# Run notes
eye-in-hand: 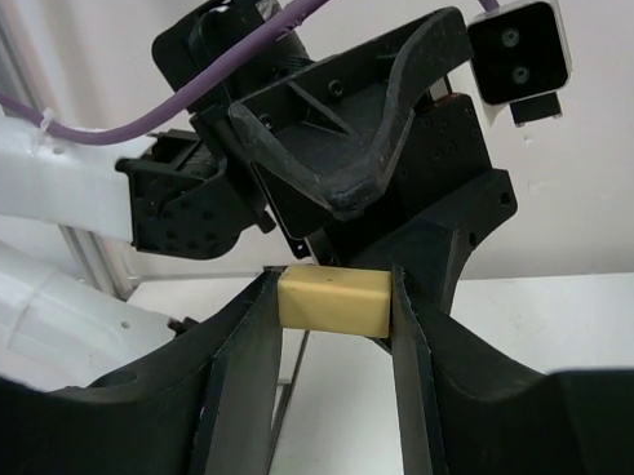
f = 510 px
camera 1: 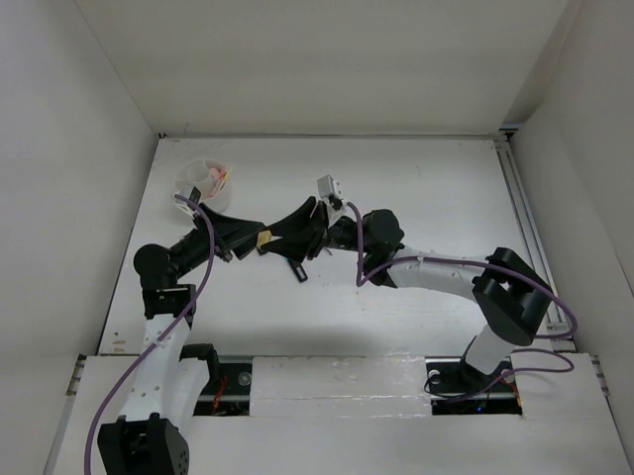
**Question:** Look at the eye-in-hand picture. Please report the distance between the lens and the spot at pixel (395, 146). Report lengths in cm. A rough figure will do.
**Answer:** 14 cm

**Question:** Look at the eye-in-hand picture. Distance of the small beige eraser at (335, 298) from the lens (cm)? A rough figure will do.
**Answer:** 13 cm

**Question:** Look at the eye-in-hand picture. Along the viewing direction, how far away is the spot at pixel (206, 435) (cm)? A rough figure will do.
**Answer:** 7 cm

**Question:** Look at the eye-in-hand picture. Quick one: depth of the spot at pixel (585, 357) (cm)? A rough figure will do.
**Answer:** 50 cm

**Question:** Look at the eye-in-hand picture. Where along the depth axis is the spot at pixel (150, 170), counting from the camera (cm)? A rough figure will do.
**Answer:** 29 cm

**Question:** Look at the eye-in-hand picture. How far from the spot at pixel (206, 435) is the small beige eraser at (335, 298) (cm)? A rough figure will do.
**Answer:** 7 cm

